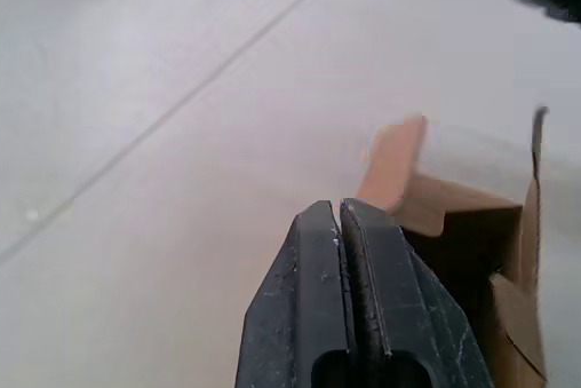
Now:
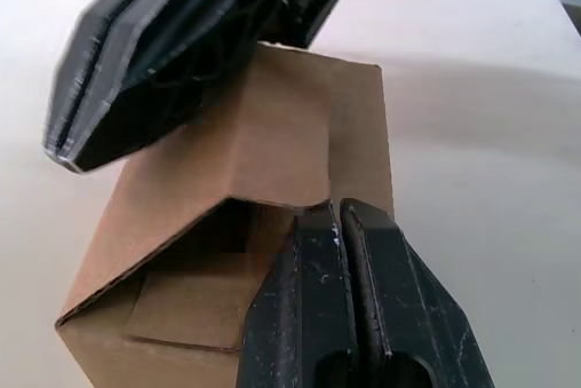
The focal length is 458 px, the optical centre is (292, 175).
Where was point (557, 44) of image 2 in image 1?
out of view
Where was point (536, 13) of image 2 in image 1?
out of view
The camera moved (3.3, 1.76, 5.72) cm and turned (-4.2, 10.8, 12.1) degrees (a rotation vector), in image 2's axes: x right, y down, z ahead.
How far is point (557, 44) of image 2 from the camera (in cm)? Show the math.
Same point in image 1: out of view, so can't triangulate
Depth ≈ 30.9 cm
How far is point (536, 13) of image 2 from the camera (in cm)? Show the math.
Same point in image 1: out of view, so can't triangulate
Depth ≈ 34.1 cm
